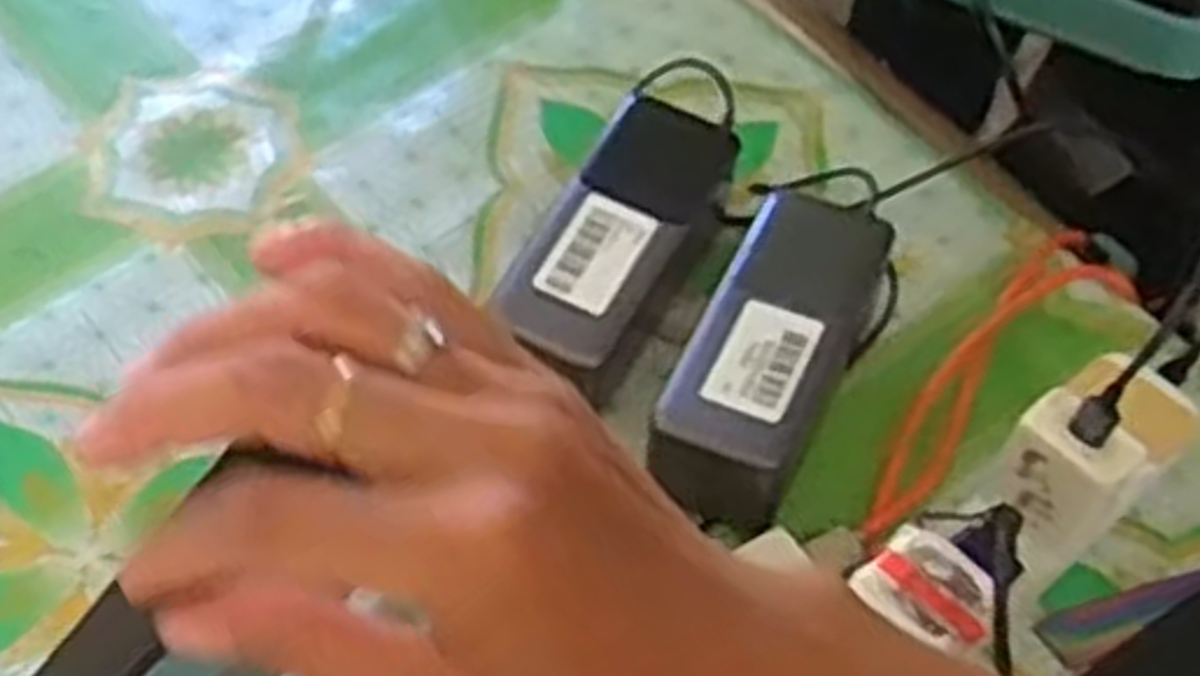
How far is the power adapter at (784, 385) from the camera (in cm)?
58.0
